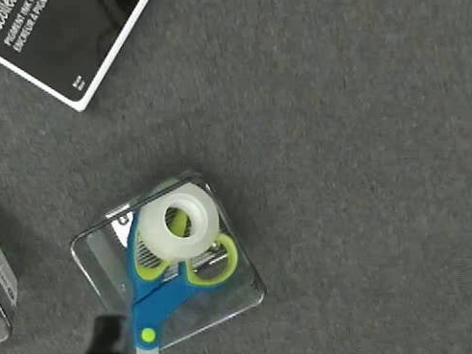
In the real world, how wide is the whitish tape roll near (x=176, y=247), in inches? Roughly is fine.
2 inches
